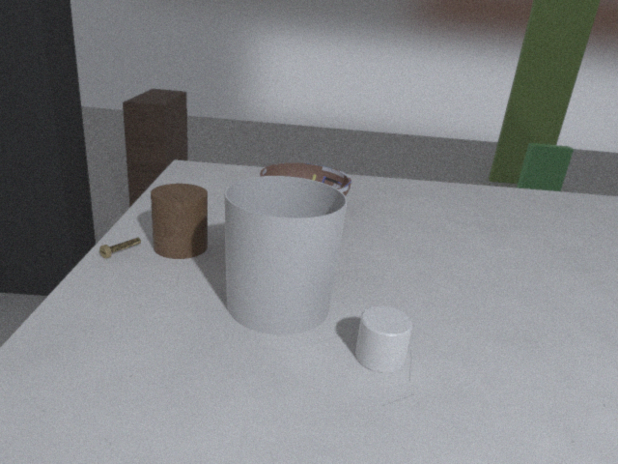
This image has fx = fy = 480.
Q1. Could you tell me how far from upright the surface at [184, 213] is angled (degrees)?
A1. 0

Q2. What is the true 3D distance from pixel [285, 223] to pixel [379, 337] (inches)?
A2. 3

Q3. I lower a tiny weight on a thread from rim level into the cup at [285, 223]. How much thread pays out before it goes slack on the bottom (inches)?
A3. 3

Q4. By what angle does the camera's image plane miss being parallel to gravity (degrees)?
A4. 24

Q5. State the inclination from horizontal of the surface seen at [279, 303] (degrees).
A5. 88

